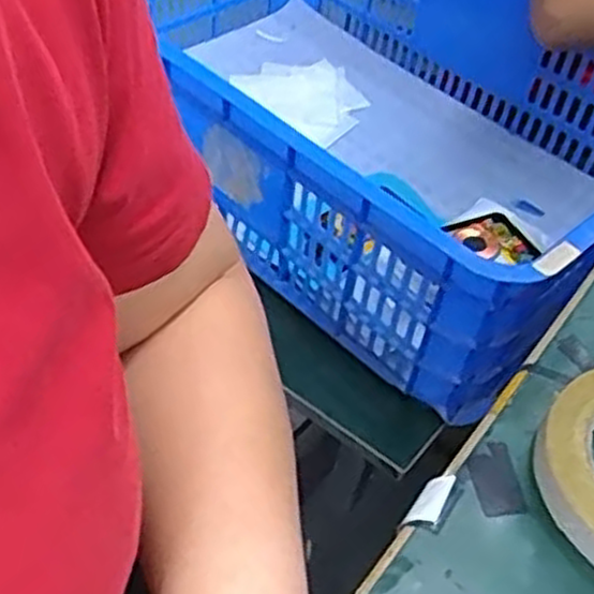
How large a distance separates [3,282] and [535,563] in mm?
265

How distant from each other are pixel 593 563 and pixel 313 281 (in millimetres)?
394

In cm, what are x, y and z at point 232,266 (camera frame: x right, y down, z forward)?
(-3.2, -1.5, 39.7)

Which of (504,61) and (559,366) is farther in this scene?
(504,61)

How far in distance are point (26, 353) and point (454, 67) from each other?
86.5 centimetres

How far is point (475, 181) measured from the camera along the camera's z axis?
92.4cm

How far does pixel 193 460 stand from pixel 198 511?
2.2 centimetres

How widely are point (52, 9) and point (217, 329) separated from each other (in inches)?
7.01

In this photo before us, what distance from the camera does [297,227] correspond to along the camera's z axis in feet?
2.263

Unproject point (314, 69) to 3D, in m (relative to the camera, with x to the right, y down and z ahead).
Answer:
(0.021, -0.277, 0.985)

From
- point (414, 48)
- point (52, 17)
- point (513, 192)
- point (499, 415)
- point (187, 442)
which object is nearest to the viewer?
point (52, 17)

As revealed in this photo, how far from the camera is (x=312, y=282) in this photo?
71.7 centimetres

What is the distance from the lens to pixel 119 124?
0.837 ft

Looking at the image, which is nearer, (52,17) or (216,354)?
(52,17)

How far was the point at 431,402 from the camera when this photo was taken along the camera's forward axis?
669 millimetres

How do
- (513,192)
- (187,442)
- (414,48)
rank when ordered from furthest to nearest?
(414,48) > (513,192) > (187,442)

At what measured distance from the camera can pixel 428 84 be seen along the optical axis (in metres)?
1.009

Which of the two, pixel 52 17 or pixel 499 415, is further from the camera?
pixel 499 415

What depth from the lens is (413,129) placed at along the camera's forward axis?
3.238ft

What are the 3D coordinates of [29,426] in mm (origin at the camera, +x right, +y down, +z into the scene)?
(-72, 35, 215)

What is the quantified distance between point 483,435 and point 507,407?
0.063 ft

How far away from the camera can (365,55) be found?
3.489 feet

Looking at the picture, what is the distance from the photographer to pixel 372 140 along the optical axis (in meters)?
0.932
